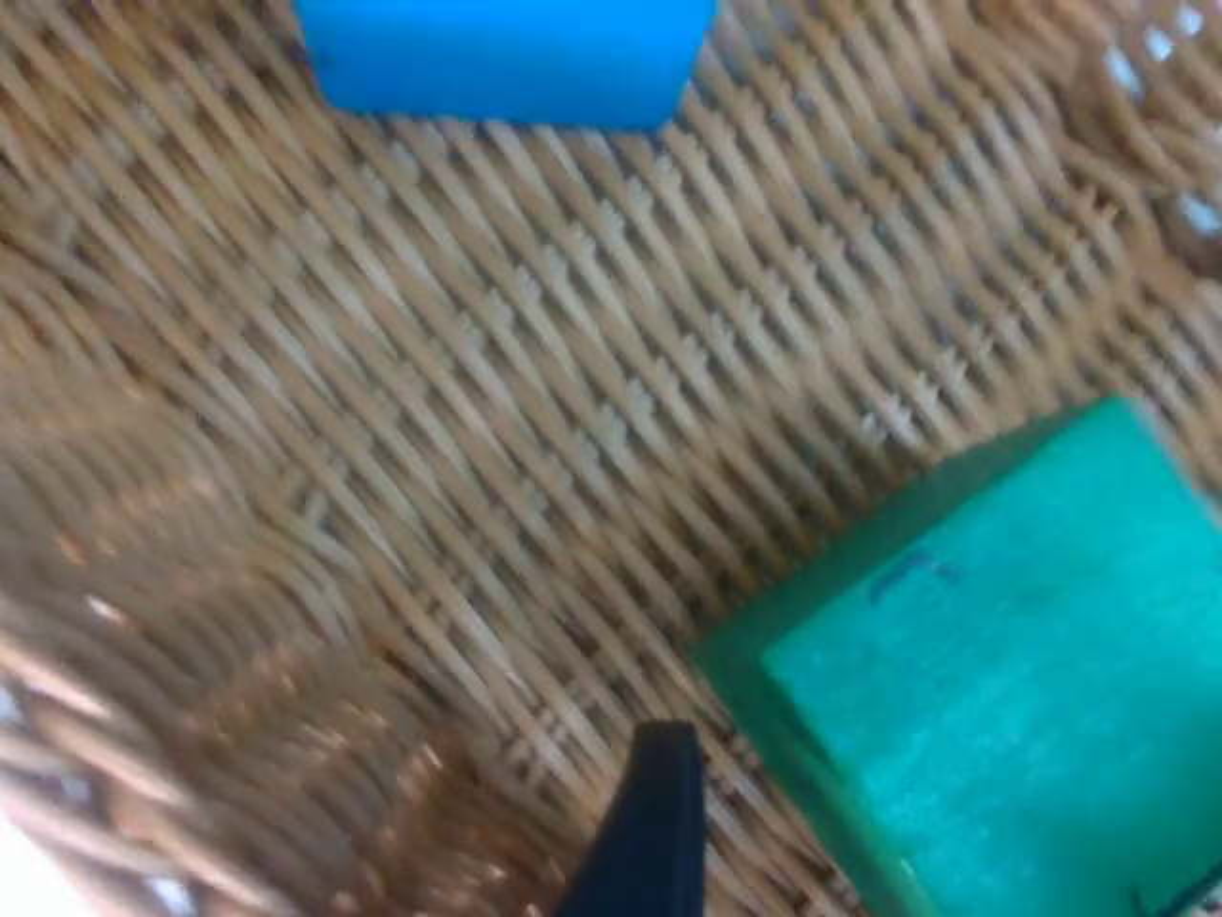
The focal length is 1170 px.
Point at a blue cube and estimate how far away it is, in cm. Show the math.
Location: (527, 62)
Edge pixels: (314, 63), (694, 63)
Size in pixels = 694 − 314 = 380 px
True size ≈ 5.0 cm
Depth = focal length × true size / size in pixels = 1170 × 5.0 / 380 = 15.4 cm
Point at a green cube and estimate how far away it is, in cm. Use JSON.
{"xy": [978, 692], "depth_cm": 12.3}
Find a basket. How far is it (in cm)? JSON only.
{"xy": [520, 396], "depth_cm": 17.0}
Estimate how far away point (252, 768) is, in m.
0.13
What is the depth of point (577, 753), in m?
0.17
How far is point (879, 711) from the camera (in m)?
0.12
